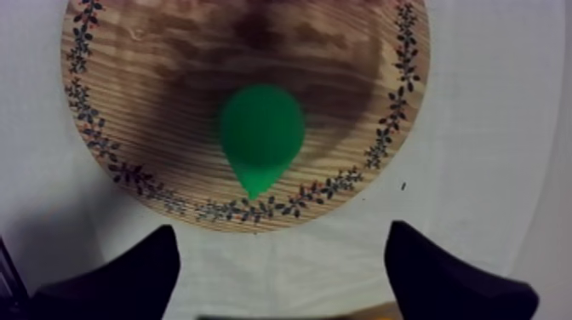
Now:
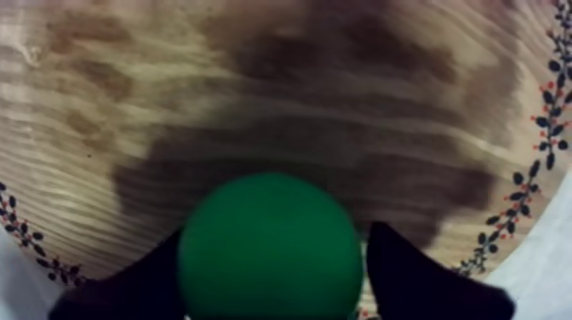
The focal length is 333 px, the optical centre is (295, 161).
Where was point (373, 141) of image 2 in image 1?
[310, 78]
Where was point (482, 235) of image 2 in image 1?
[378, 130]
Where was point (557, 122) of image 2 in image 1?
[409, 66]
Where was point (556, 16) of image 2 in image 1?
[398, 14]
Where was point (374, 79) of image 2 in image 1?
[309, 49]
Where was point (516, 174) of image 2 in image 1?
[390, 94]
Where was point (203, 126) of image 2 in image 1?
[232, 71]
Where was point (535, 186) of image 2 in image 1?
[404, 101]
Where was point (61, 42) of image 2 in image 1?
[158, 28]
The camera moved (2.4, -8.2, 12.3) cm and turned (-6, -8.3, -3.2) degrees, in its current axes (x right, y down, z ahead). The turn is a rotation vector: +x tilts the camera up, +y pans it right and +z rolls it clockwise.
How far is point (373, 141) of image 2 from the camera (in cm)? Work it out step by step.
In image 1: (310, 78)
Lens distortion: small
Without the rotation = (310, 78) rotated by (6, 8.3, 3.2) degrees = (366, 40)
Parallax in y = 40 - 141 = -101 px
Pixels from centre = 40 - 161 = -121 px
Depth = (focal length * move down - pixels from centre * move ahead) / parallax = (333 * (-8.2) - (-121) * 12.3) / (-101) = (-2730.6 - (-1488.3)) / (-101) = -1242.3 / (-101) = 12.3 cm
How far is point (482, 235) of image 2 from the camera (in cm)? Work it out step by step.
In image 1: (378, 130)
Lens distortion: too large to triangulate
Depth by eye ~ 13.3 cm
